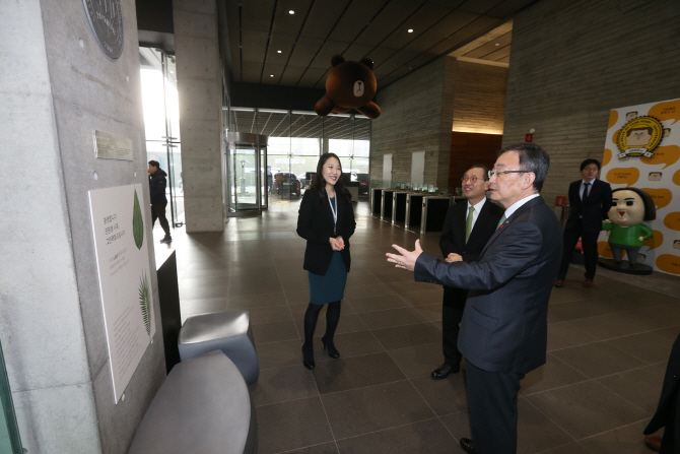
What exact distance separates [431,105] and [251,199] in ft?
25.5

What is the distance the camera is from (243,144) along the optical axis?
41.0 feet

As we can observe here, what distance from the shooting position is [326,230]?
261 cm

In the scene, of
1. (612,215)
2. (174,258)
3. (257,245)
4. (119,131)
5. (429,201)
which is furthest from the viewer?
(429,201)

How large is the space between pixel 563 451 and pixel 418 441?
2.82ft

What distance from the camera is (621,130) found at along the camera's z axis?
5.98m

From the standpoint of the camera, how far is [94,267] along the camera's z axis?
3.61 feet

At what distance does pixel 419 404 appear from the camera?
2.34 m

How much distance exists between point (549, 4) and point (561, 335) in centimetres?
767

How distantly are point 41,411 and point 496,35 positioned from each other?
12.0m

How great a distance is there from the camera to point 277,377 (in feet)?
8.61

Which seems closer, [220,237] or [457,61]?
[220,237]

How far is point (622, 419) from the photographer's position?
88.0 inches

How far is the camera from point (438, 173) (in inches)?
464

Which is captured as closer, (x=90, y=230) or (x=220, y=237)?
(x=90, y=230)

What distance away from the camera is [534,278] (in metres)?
1.47

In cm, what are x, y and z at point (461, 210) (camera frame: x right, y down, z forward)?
(97, -13, 263)

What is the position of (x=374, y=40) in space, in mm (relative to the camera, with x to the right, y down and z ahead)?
(1054, -5790, 10195)

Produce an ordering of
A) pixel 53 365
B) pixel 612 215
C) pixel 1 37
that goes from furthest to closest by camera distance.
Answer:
pixel 612 215 → pixel 53 365 → pixel 1 37

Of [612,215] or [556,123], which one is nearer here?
[612,215]

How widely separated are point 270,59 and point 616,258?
38.7 ft

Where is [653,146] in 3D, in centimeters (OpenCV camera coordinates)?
(522, -134, 548)

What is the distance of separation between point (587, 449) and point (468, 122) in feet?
38.9
